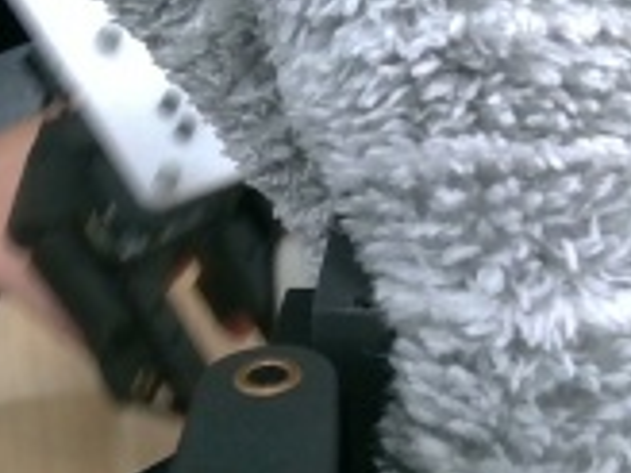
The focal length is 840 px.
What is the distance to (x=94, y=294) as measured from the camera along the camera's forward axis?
240 mm

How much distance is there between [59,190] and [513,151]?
0.19 m

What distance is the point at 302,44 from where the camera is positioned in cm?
7.7

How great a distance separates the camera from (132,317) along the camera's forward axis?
24.2 centimetres

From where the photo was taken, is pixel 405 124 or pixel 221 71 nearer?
pixel 405 124

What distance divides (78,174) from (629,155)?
19.0 cm

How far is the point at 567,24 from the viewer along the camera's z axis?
0.225 ft

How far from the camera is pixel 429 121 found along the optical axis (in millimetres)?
72

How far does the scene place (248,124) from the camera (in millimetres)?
108

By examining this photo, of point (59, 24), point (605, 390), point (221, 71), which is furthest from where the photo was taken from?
point (59, 24)

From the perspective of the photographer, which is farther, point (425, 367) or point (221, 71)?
point (221, 71)

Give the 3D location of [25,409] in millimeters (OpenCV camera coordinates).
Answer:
(-158, 95, 495)

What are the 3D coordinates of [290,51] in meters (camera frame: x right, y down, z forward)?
(-0.002, -0.017, 0.079)

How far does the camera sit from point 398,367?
0.08 m

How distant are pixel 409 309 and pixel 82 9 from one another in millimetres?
146

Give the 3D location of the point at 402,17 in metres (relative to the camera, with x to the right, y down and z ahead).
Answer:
(0.008, -0.019, 0.071)

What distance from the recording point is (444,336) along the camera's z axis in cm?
7.4

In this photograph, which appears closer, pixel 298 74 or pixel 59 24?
pixel 298 74

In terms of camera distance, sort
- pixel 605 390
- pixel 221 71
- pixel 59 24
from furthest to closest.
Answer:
pixel 59 24 > pixel 221 71 > pixel 605 390

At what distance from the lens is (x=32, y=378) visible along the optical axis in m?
0.50

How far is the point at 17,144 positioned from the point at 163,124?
0.392ft

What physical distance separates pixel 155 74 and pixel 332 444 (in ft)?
0.49
